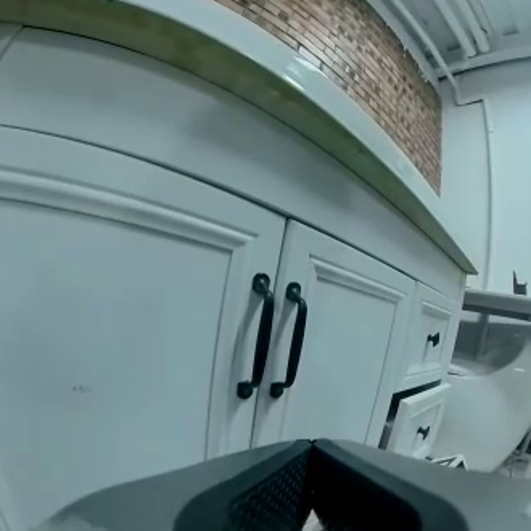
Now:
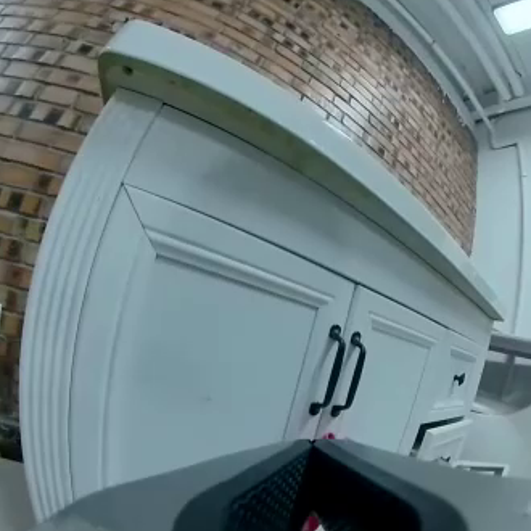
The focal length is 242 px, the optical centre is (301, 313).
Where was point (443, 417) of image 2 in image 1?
[418, 383]
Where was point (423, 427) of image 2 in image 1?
[397, 396]
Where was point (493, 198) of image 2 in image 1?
[458, 156]
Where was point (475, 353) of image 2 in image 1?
[449, 309]
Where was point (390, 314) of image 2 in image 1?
[341, 260]
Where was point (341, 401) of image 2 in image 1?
[281, 376]
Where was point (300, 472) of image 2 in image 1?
on the gripper
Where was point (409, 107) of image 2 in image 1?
[366, 58]
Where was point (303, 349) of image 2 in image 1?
[217, 307]
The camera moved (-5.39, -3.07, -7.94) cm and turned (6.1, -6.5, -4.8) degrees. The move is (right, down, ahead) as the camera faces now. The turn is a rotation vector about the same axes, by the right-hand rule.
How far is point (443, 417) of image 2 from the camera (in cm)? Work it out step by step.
Same point in image 1: (418, 383)
Lens distortion: too large to triangulate
Depth by eye ≈ 53.5 cm
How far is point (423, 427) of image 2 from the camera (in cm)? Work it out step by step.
Same point in image 1: (397, 396)
Lens distortion: too large to triangulate
Depth by eye ≈ 48.6 cm
